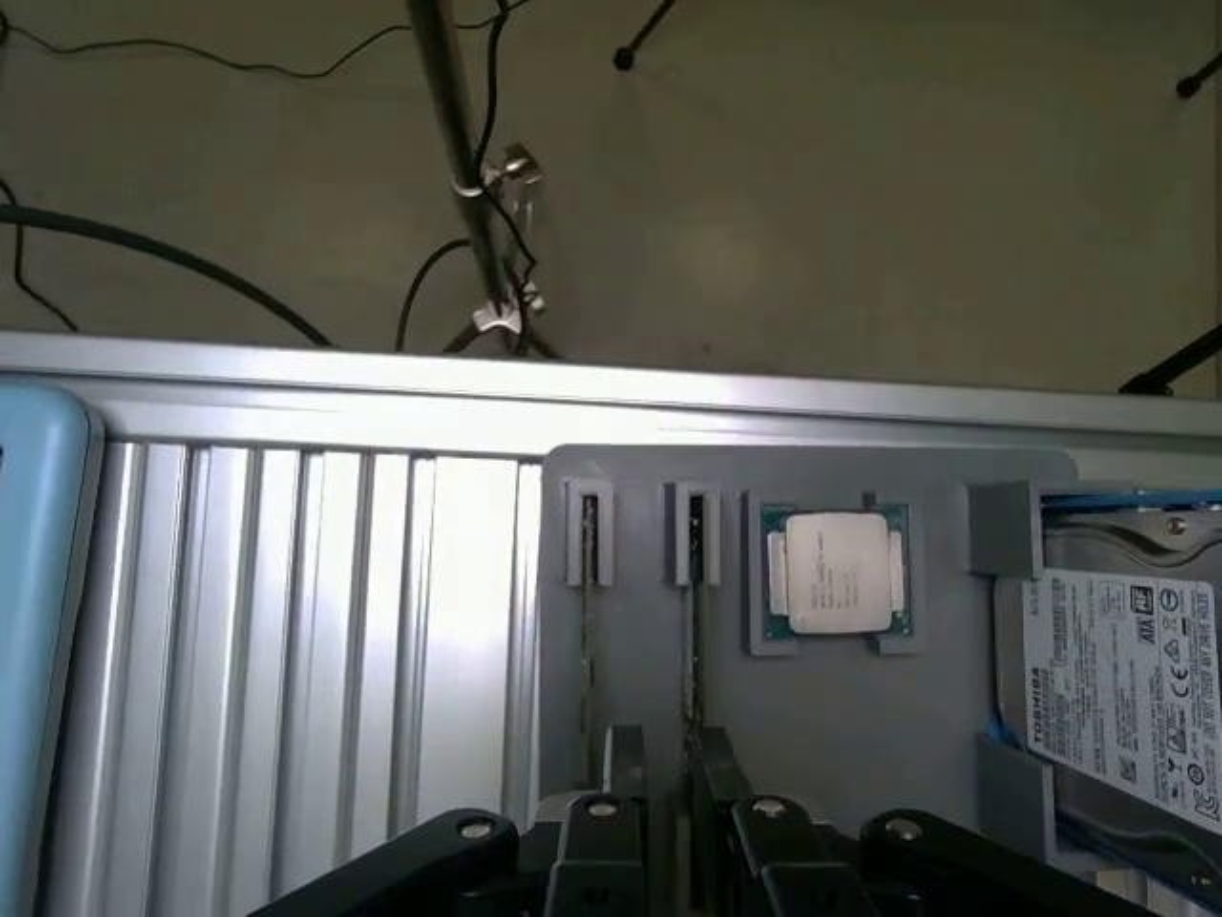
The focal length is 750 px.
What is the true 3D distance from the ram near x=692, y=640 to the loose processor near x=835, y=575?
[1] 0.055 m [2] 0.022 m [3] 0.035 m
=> [1] 0.055 m
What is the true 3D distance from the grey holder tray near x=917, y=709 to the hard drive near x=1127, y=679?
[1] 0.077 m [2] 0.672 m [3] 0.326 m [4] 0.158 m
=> [1] 0.077 m
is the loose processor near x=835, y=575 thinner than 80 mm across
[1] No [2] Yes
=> [2] Yes
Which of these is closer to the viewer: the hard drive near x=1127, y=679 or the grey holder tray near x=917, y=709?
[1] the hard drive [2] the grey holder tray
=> [1] the hard drive
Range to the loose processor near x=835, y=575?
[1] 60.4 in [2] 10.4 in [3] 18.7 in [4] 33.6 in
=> [2] 10.4 in
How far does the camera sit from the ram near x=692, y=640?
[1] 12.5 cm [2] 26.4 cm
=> [2] 26.4 cm
